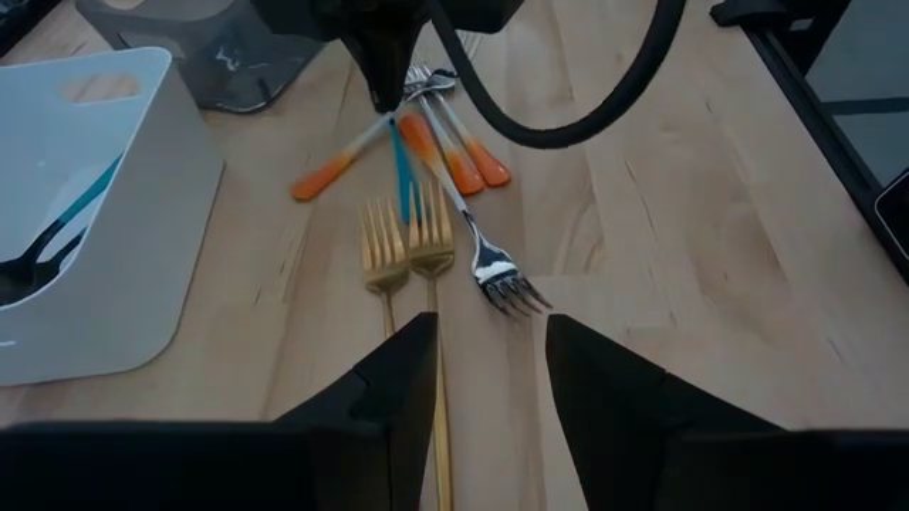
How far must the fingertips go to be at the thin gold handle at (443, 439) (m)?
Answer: Looks like 0.124 meters.
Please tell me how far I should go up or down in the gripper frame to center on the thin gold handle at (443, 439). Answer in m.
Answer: Move 0.097 meters down.
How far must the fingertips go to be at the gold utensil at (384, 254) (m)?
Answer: Looks like 0.180 meters.
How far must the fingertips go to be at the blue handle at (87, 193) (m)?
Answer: Looks like 0.301 meters.
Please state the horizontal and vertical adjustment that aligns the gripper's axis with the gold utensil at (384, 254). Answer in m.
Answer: The gripper should go 0.056 meters left and 0.037 meters down.
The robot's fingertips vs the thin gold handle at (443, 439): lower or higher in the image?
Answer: The robot's fingertips are higher in the image.
